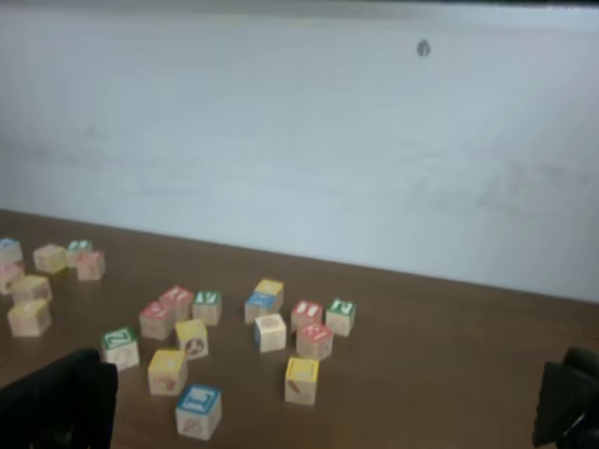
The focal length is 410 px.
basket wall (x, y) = Not in frame
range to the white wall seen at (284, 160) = 655mm
